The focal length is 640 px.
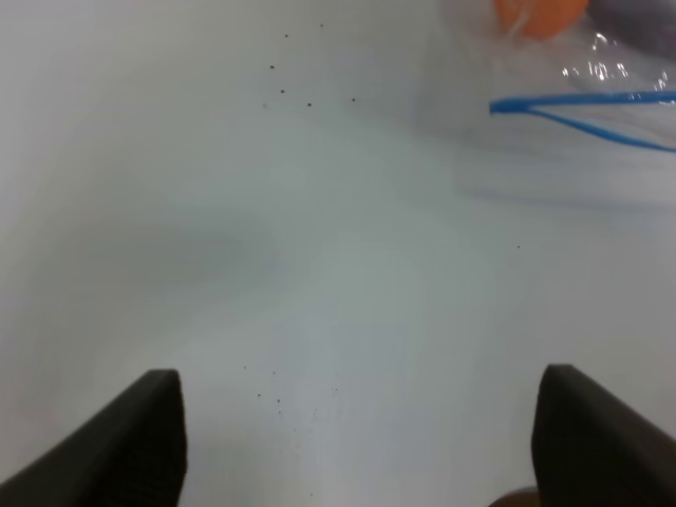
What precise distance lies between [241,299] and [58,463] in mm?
294

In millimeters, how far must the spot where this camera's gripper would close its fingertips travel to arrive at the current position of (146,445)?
41

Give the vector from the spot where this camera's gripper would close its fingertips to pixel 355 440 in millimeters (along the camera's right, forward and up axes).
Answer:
(3, 217, -67)

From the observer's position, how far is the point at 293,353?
365 millimetres

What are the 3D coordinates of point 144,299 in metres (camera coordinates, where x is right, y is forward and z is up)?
(-0.117, 0.379, -0.025)

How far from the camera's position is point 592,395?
0.350 ft

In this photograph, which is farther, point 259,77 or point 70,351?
point 259,77

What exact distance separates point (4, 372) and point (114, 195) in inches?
4.96

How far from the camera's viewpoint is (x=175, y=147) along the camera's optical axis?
439 millimetres

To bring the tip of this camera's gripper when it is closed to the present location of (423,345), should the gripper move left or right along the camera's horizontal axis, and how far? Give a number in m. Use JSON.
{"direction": "right", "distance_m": 0.042}

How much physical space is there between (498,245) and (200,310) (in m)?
0.189

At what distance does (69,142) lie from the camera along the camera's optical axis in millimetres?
438

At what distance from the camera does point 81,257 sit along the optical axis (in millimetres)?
392

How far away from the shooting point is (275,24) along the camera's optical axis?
0.507m

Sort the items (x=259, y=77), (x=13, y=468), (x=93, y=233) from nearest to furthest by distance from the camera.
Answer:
(x=13, y=468) < (x=93, y=233) < (x=259, y=77)

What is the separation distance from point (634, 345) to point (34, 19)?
1.597 feet

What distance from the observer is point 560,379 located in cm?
11.2

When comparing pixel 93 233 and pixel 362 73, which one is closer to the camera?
pixel 93 233

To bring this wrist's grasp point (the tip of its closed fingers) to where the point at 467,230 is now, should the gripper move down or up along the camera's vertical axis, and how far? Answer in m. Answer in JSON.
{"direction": "up", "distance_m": 0.047}

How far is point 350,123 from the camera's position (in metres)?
0.457

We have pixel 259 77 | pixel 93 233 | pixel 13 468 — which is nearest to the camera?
pixel 13 468

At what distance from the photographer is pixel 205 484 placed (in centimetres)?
32.7

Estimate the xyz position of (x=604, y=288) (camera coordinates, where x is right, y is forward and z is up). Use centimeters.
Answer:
(16.0, 39.6, -1.9)

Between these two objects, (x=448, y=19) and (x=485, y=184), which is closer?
(x=485, y=184)

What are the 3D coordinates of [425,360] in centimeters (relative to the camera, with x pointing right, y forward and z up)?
(4.6, 36.6, -5.9)

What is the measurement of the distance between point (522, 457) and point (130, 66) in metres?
0.378

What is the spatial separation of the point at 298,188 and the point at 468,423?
18.4 cm
